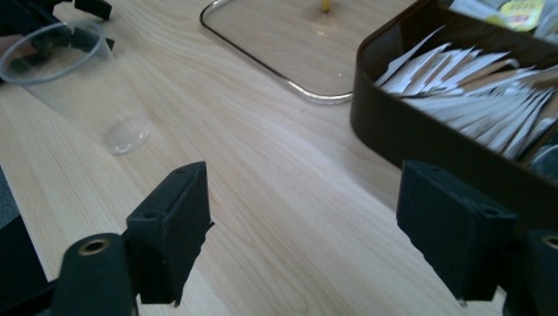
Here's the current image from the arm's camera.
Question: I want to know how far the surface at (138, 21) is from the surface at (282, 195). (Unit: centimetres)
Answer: It comes to 33.8 centimetres.

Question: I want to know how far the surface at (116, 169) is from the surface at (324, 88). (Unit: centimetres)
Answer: It comes to 20.2 centimetres.

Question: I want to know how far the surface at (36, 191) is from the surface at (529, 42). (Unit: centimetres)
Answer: It comes to 41.1 centimetres.

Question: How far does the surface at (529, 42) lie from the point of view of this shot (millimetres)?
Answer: That's 210 millimetres.

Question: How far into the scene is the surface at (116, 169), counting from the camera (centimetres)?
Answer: Roughly 24.8 centimetres from the viewpoint.

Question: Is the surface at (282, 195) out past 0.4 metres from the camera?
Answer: no

